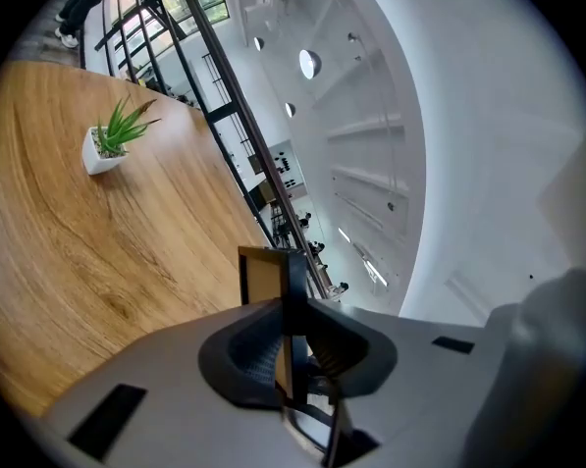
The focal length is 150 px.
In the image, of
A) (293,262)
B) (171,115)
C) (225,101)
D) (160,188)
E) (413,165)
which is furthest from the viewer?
(225,101)

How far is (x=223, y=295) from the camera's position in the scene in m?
0.317

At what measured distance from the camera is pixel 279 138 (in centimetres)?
496.7

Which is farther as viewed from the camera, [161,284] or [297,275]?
[161,284]

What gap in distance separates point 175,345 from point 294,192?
6645 millimetres

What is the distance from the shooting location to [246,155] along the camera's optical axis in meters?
4.903

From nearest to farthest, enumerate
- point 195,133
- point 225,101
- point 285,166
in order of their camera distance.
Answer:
point 195,133
point 225,101
point 285,166

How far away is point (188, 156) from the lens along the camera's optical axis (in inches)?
13.77

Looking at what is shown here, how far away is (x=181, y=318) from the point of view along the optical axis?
0.180 metres

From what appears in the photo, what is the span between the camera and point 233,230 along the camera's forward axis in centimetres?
50.6

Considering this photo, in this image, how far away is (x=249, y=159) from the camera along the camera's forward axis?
502.2 centimetres

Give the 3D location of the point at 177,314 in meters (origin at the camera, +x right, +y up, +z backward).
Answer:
(-0.177, -0.126, -0.178)

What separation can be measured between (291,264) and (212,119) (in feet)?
3.072

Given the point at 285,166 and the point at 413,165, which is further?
the point at 285,166

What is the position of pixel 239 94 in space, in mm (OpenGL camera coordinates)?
(-279, 736, -572)

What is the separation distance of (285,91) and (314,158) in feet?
8.683

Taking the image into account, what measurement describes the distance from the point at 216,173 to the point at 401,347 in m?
0.650

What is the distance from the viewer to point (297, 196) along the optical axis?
21.138 feet

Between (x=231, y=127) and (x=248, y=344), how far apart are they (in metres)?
6.036

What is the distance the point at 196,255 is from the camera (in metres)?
0.281

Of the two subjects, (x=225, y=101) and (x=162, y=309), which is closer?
(x=162, y=309)

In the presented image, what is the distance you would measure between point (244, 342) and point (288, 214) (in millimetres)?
920

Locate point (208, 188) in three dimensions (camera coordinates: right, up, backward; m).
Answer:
(-0.271, 0.144, -0.423)
